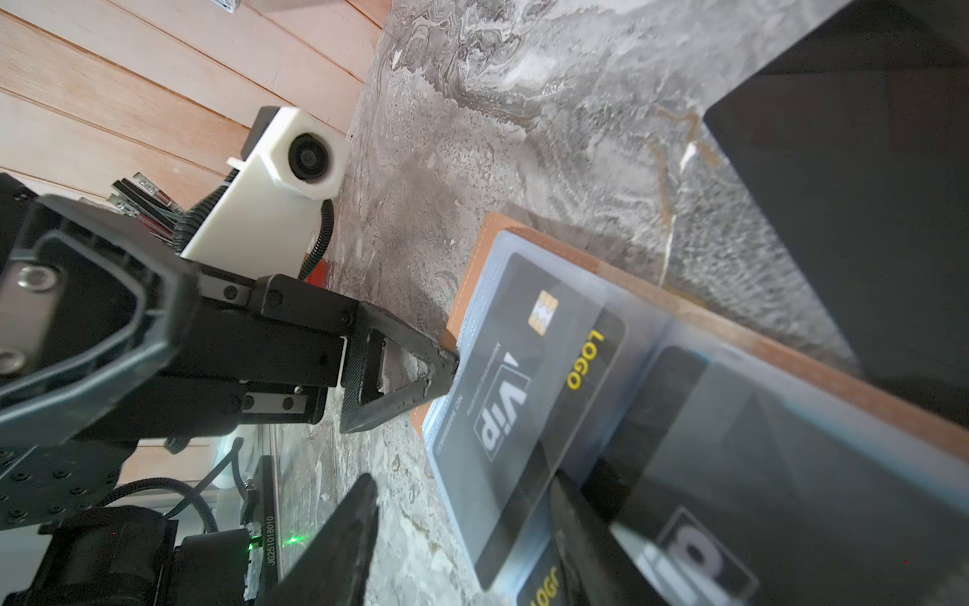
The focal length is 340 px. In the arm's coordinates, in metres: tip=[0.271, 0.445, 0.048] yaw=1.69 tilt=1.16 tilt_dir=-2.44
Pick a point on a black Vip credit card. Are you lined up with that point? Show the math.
Black Vip credit card: at (519, 399)
Going straight down, the gripper lands at: (514, 486)
Offset right in the picture ≈ 0.005 m
Offset up in the picture ≈ 0.025 m
Picture right, in the arm's axes = (cos(yaw), sin(yaw)) = (cos(1.69), sin(1.69)) = (-0.119, 0.993)
Picture up, in the arm's axes = (-sin(yaw), cos(yaw)) = (-0.993, -0.119)
Move = offset right × picture right + offset up × picture up = 0.005 × (-0.119, 0.993) + 0.025 × (-0.993, -0.119) = (-0.025, 0.002) m
Goal = tip + move = (0.271, 0.445) + (-0.025, 0.002) = (0.246, 0.447) m
Length of the move = √((-0.025)² + 0.002²) = 0.025 m
Lined up (within 0.02 m)? 0.025 ≥ 0.02, so no
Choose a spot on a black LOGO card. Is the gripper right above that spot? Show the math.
Black LOGO card: at (592, 361)
Going straight down, the gripper lands at: (514, 486)
Offset right in the picture ≈ 0.034 m
Offset up in the picture ≈ 0.031 m
Picture right, in the arm's axes = (cos(yaw), sin(yaw)) = (cos(1.69), sin(1.69)) = (-0.119, 0.993)
Picture up, in the arm's axes = (-sin(yaw), cos(yaw)) = (-0.993, -0.119)
Move = offset right × picture right + offset up × picture up = 0.034 × (-0.119, 0.993) + 0.031 × (-0.993, -0.119) = (-0.035, 0.030) m
Goal = tip + move = (0.271, 0.445) + (-0.035, 0.030) = (0.236, 0.475) m
Length of the move = √((-0.035)² + 0.030²) = 0.046 m
Lined up (within 0.02 m)? 0.046 ≥ 0.02, so no
